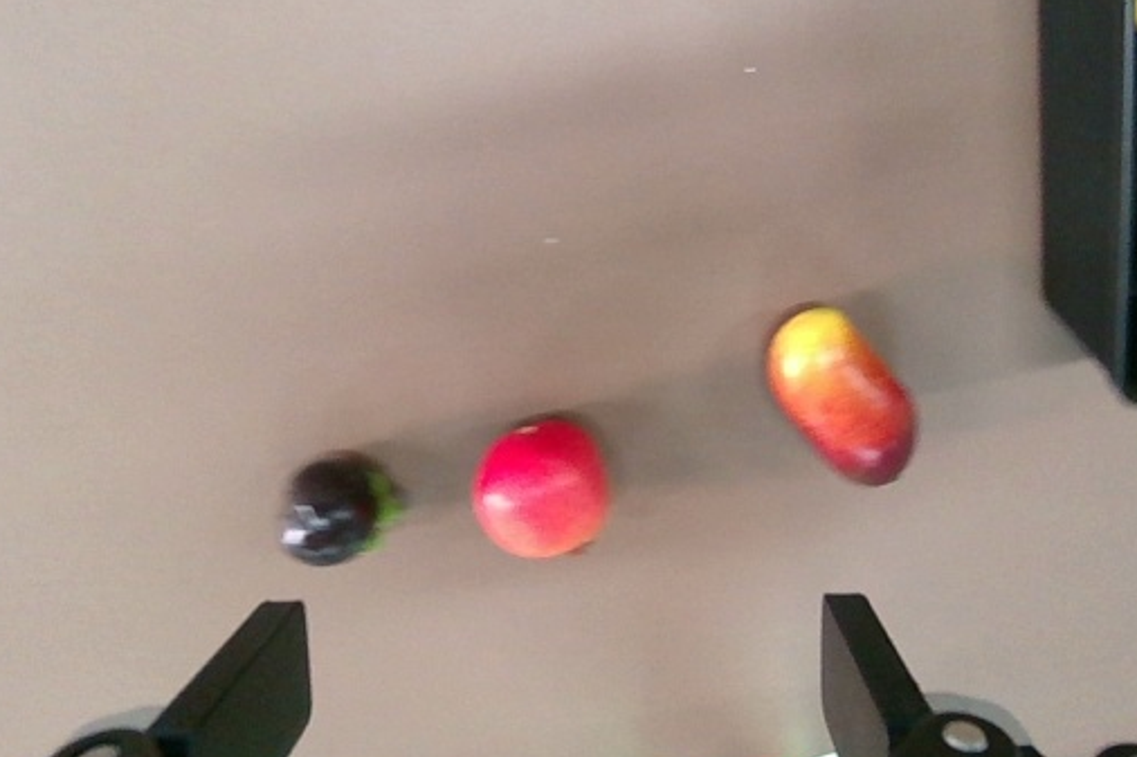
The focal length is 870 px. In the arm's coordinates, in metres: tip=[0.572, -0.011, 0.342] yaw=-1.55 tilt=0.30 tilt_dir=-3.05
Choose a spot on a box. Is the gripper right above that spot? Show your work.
Box: pixel (1088, 144)
Spot straight below the gripper: (589, 165)
Error right in the picture ~ 0.252 m
Error up in the picture ~ 0.018 m
Picture right, in the arm's axes = (cos(yaw), sin(yaw)) = (cos(-1.55), sin(-1.55)) = (0.021, -1.000)
Picture up, in the arm's axes = (-sin(yaw), cos(yaw)) = (1.000, 0.021)
Move = error right * picture right + error up * picture up = 0.252 * (0.021, -1.000) + 0.018 * (1.000, 0.021) = (0.023, -0.252) m
Target = tip + move = (0.572, -0.011) + (0.023, -0.252) = (0.595, -0.263) m
Length of the move = sqrt(0.023**2 + (-0.252)**2) = 0.253 m
Lined up (within 0.02 m)? 0.253 >= 0.02, so no
